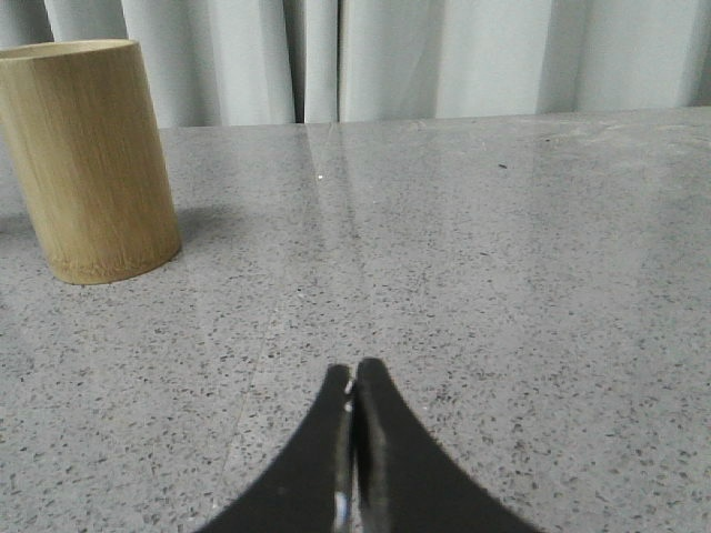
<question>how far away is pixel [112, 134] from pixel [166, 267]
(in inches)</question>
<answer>Approx. 3.4 inches.</answer>
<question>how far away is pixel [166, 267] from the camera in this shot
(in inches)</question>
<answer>Approx. 13.4 inches.</answer>
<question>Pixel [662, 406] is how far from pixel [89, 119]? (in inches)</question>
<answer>Approx. 11.6 inches.</answer>
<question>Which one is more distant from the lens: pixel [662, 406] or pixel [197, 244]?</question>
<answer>Pixel [197, 244].</answer>
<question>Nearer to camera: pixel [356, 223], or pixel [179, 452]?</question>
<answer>Pixel [179, 452].</answer>
